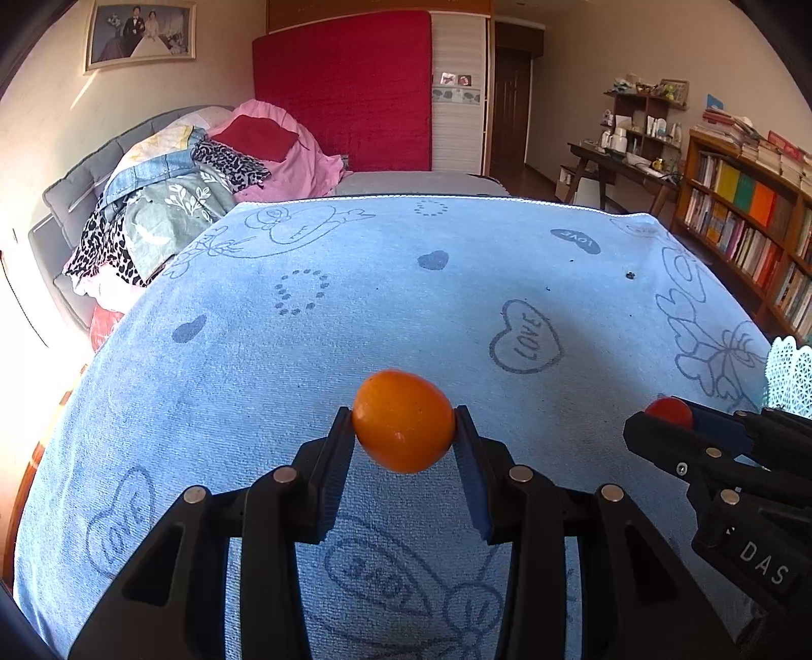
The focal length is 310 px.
Query: A person stands in front of the camera, facing it. Which of their hands, left or right, is farther from the blue towel located at column 551, row 319?
Result: Right
Query: Is a small rightward camera yaw a good way to centre the blue towel located at column 551, row 319?
Result: Yes
